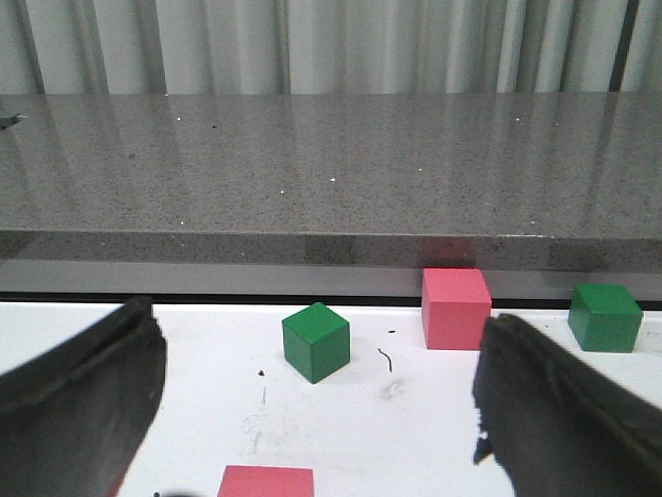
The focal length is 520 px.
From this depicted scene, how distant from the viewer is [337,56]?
1.119 metres

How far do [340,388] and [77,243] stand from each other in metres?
0.340

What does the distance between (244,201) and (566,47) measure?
83.2 centimetres

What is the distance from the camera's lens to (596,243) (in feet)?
1.789

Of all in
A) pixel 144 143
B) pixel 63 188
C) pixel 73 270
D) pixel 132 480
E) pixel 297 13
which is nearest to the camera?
pixel 132 480

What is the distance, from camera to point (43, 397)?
72mm

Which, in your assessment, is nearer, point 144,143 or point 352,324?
point 352,324

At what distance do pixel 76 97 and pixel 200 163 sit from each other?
22.21 inches

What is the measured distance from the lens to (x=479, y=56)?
110.1cm

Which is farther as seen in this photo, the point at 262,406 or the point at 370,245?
the point at 370,245

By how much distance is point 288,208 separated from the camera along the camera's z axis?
2.041 ft

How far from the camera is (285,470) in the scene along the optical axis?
354 mm

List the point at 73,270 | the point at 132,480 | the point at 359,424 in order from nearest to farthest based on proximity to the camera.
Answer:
the point at 132,480
the point at 359,424
the point at 73,270

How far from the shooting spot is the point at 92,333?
0.291 ft

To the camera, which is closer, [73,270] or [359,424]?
[359,424]

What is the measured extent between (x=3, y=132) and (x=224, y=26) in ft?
1.556

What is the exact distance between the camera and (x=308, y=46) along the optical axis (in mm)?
1085

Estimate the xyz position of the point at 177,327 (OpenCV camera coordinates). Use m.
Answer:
(-0.170, 0.087, 0.586)

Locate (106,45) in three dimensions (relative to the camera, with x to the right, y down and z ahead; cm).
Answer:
(-47.7, -43.3, 110.0)

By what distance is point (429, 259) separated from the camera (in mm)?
572

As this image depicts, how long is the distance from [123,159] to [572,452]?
804 millimetres

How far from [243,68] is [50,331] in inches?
28.91

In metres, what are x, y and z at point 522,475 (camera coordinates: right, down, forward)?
(0.034, 0.040, 0.096)
